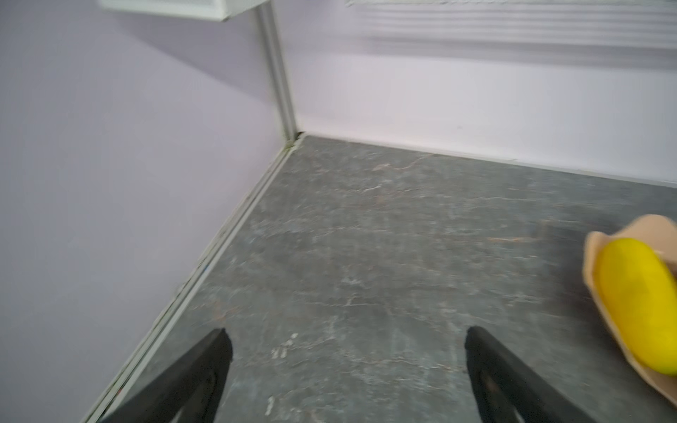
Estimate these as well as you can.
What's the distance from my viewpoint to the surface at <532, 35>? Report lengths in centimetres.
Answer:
Somewhere near 37.7 centimetres.
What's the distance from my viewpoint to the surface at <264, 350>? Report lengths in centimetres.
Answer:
Somewhere near 29.7 centimetres.
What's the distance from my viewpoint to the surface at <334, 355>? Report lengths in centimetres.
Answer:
Somewhere near 28.9 centimetres.
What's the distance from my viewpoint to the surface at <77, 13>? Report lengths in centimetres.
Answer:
Somewhere near 23.8 centimetres.
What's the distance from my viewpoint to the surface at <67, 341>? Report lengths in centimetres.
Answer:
Somewhere near 27.1 centimetres.
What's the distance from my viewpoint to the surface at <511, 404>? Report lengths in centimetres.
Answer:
Somewhere near 7.0 centimetres.
